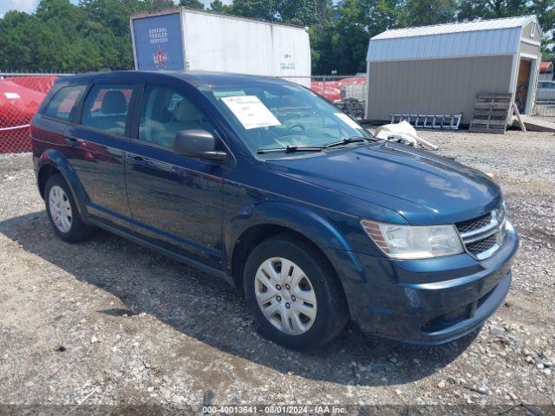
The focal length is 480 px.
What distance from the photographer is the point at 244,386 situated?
292 centimetres

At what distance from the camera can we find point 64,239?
527cm

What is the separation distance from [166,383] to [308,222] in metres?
1.33

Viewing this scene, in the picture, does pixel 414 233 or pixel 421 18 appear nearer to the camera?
pixel 414 233

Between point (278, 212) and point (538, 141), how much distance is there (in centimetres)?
1295

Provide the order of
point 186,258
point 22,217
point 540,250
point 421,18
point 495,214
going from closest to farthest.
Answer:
point 495,214
point 186,258
point 540,250
point 22,217
point 421,18

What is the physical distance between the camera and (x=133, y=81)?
14.0 feet

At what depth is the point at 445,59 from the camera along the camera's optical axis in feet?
54.3

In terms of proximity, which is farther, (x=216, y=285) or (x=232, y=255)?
(x=216, y=285)

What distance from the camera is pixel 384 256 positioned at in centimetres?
270

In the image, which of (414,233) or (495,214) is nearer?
(414,233)

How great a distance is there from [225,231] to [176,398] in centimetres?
115

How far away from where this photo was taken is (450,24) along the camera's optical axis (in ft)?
59.3

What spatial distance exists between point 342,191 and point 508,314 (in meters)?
1.89

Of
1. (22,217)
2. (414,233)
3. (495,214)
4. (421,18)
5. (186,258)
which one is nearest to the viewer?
(414,233)

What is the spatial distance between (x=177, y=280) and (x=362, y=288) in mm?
2127

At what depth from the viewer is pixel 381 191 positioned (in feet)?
9.59

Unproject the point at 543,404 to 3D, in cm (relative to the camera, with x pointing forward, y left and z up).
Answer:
(279, -154, -114)

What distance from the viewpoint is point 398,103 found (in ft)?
58.9

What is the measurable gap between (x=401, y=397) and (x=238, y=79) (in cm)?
281

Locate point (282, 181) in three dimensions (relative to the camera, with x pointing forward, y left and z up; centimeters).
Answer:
(312, -3, 17)

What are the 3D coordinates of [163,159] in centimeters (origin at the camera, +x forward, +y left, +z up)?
(381, 91, 39)

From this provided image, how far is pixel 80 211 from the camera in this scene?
4.88 m
